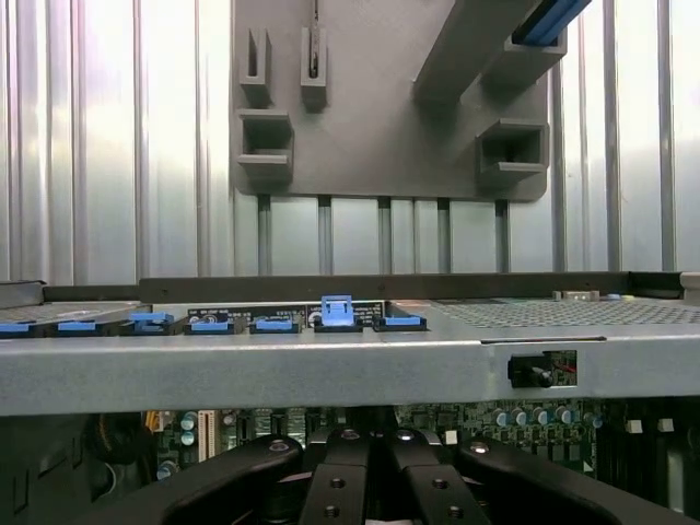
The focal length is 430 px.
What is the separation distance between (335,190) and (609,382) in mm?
200

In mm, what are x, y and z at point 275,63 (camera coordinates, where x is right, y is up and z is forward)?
(-48, 131, 276)

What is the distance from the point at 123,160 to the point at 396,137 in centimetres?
17.9

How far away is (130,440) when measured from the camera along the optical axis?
210 millimetres

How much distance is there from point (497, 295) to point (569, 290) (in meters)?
0.047

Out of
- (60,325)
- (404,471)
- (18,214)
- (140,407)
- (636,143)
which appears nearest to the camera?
(404,471)

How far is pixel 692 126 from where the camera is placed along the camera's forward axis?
30.0 cm

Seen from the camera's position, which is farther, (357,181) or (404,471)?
(357,181)

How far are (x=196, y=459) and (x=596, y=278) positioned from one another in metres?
0.274

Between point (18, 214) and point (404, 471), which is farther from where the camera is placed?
point (18, 214)

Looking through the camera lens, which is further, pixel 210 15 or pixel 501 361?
pixel 210 15

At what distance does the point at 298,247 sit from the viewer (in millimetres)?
284

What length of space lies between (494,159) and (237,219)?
17.1 centimetres

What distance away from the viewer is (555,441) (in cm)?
27.0

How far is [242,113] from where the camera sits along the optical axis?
0.238 meters

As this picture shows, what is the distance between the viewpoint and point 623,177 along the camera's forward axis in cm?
29.7

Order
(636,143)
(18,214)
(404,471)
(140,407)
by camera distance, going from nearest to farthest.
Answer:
(404,471) < (140,407) < (18,214) < (636,143)

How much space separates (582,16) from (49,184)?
1.235 ft

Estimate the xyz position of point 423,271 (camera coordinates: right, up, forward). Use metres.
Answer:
(0.050, -0.003, 0.288)

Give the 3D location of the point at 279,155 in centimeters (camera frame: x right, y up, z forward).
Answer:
(-3.9, 6.3, 24.2)

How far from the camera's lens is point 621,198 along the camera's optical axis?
0.973 ft

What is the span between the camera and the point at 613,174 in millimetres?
297

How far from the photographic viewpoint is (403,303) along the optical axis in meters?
0.253
